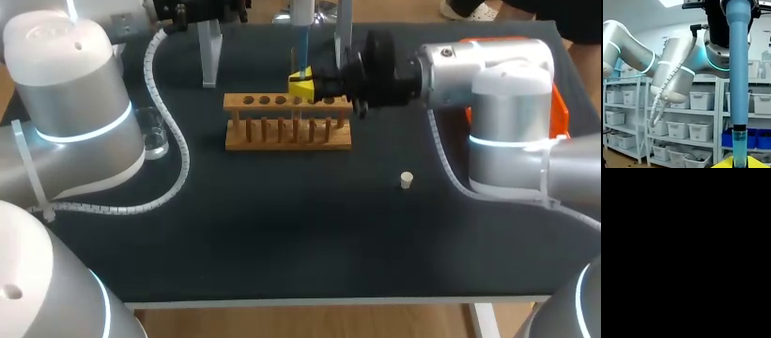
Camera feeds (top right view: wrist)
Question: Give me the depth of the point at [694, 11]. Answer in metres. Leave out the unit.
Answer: 2.498

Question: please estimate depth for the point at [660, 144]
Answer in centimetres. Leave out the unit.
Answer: 249.4

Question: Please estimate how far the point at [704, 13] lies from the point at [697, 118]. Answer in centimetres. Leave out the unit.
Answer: 183.6

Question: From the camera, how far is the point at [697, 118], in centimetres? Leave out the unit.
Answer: 238.5

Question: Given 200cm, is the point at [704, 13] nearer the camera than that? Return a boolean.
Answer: False

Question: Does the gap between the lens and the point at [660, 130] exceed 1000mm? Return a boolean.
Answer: True

